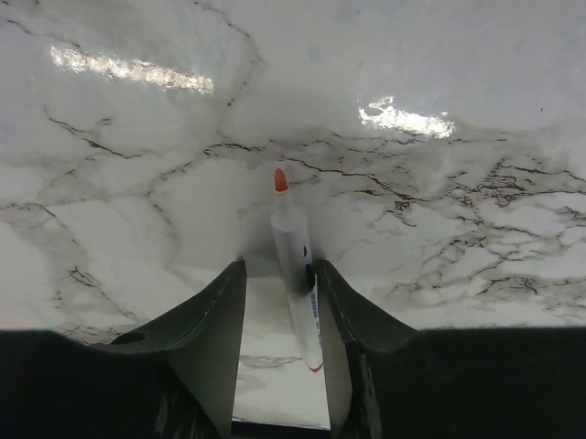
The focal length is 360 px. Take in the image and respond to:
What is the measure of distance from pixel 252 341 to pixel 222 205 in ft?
0.278

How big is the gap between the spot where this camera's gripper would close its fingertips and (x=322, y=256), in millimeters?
18

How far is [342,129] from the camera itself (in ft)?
0.374

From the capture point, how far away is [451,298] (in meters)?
0.163

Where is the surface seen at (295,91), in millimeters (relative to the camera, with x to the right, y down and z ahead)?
(0, -39, 107)

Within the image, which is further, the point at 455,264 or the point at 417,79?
the point at 455,264

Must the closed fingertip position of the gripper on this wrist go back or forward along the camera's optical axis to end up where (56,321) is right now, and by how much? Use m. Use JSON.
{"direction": "forward", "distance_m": 0.026}

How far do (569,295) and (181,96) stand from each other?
0.182 metres

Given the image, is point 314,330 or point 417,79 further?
point 314,330

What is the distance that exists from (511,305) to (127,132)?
0.176 metres

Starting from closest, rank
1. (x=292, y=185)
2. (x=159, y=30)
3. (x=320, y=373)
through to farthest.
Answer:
(x=159, y=30), (x=292, y=185), (x=320, y=373)

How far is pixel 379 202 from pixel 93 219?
0.108m

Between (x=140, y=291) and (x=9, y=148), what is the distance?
74mm

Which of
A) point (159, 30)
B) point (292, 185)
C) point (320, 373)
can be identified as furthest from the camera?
point (320, 373)

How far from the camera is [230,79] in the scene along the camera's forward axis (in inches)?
4.13

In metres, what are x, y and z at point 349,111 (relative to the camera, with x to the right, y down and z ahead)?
(0.017, -0.034, 0.111)

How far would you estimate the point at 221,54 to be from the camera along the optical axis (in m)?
0.101

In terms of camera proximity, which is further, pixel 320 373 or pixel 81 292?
pixel 320 373

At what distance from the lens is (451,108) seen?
110 millimetres

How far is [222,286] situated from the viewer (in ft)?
0.361

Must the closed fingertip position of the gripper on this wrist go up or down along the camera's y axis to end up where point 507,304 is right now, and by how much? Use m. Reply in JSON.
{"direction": "down", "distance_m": 0.019}

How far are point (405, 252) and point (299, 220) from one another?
0.155 feet

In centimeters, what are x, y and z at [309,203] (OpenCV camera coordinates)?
(0.5, -0.7, 13.1)

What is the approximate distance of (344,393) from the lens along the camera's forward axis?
0.070 metres

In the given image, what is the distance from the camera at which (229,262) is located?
149 millimetres

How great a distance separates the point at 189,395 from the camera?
71 millimetres

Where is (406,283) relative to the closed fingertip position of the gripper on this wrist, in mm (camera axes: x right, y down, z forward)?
(54, 8, 8)
